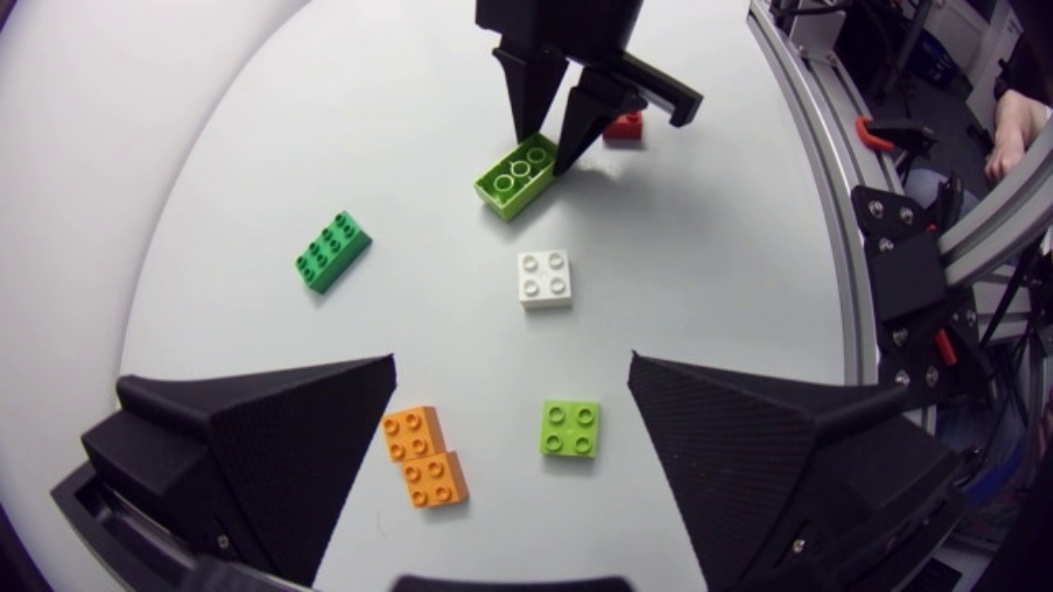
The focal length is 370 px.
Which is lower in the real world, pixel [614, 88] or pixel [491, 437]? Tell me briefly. Pixel [491, 437] is lower.
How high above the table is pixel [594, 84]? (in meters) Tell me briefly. It's 0.088 m up.
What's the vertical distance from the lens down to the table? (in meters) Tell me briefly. The camera is at 0.230 m.
